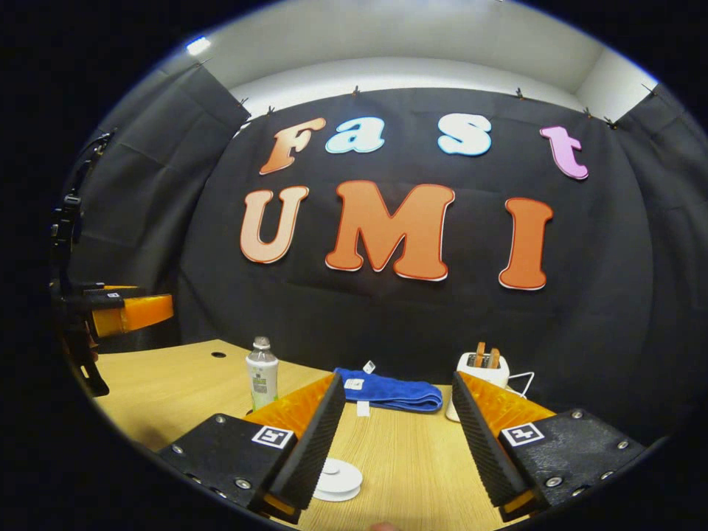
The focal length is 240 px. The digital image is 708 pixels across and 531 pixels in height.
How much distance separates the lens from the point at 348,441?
1.113ft

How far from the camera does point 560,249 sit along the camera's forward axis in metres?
0.49

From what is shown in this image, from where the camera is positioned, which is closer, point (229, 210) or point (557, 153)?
point (557, 153)

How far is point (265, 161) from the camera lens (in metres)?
0.90

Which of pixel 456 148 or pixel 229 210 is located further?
pixel 229 210

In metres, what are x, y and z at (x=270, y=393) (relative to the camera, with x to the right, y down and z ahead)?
(-0.166, 0.259, 0.352)

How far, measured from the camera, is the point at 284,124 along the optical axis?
92.8 centimetres

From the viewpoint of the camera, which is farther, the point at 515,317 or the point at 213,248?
the point at 213,248

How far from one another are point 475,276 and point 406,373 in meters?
0.40

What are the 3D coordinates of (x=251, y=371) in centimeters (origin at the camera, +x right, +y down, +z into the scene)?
(-19.2, 20.7, 35.0)

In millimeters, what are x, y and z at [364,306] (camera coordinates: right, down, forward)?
(30, 139, 692)

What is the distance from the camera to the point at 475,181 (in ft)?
2.02

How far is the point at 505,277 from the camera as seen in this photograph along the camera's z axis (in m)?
0.55

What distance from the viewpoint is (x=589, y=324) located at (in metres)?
0.41

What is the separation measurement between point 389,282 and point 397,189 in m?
0.33

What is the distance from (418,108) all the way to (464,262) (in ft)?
2.46

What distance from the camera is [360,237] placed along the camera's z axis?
2.353 feet

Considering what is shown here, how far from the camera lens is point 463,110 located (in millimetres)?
670

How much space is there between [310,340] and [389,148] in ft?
2.63

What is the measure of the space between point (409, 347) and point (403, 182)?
582 millimetres

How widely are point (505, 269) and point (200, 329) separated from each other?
126.3 centimetres
